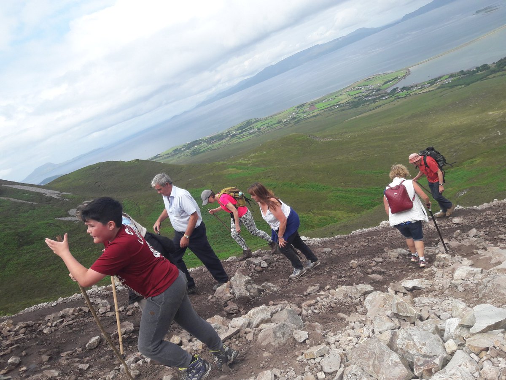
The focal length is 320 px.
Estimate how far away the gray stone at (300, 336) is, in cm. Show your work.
Edge pixels: (292, 335), (308, 335)
Real size ≈ 26.5 cm
Size in the image = 308 - 292 = 16 px
Distance from the camera = focal length · real size / size in the image = 320 · 26.5 / 16 = 530.0 cm
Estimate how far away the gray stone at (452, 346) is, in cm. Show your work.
Edge pixels: (447, 340), (455, 352)
Real size ≈ 18.5 cm
Size in the image = √((455 - 447)² + (352 - 340)²) = 14 px
Distance from the camera = focal length · real size / size in the image = 320 · 18.5 / 14 = 422.9 cm
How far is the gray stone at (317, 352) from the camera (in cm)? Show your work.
Edge pixels: (303, 355), (329, 347)
Real size ≈ 40.9 cm
Size in the image = √((329 - 303)² + (355 - 347)²) = 27 px
Distance from the camera = focal length · real size / size in the image = 320 · 40.9 / 27 = 484.7 cm
